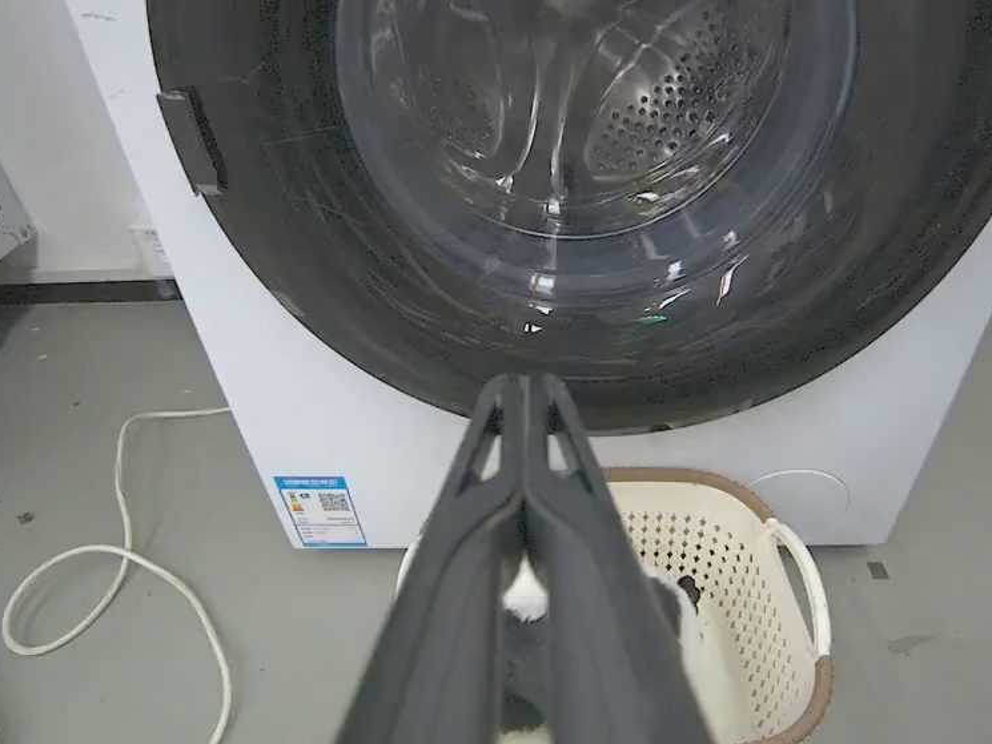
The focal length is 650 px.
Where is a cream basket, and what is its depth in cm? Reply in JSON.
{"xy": [703, 530], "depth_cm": 58.1}
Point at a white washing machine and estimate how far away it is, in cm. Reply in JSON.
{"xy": [621, 141], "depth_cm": 44.3}
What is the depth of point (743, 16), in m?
0.385
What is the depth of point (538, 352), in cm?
46.4
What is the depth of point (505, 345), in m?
0.464
